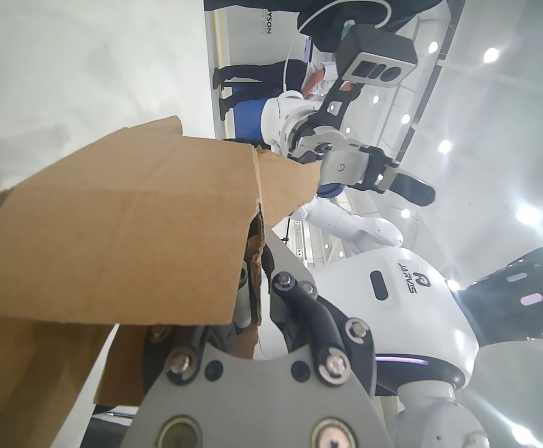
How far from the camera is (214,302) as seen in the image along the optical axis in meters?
0.060

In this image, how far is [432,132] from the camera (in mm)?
3837

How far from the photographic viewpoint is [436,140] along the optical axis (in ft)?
12.330

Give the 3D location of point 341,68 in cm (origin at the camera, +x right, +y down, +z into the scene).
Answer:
(7.4, -14.4, 17.6)

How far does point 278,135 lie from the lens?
306mm

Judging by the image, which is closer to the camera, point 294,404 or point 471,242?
point 294,404

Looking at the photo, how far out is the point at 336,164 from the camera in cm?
20.8

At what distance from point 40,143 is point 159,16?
0.314 meters

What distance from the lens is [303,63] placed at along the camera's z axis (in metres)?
2.118

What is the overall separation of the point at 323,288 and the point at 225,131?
318.6 cm

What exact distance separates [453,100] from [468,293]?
488.2cm

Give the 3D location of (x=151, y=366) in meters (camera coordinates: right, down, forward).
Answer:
(-0.034, 0.044, 0.062)

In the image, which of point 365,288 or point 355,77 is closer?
point 355,77

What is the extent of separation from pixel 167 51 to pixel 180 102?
91 mm

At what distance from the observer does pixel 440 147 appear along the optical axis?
369.5 cm

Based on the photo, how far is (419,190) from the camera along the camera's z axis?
184mm

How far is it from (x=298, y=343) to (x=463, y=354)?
1.538ft

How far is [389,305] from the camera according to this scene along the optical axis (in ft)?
1.215

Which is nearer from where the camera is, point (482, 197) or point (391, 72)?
point (391, 72)

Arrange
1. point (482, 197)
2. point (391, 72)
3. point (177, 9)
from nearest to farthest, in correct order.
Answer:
1. point (391, 72)
2. point (177, 9)
3. point (482, 197)

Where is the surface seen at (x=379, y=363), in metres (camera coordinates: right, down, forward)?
(0.222, 0.251, 0.360)

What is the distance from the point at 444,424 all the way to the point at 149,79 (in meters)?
0.702

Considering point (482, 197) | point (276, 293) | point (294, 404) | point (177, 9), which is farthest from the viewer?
point (482, 197)
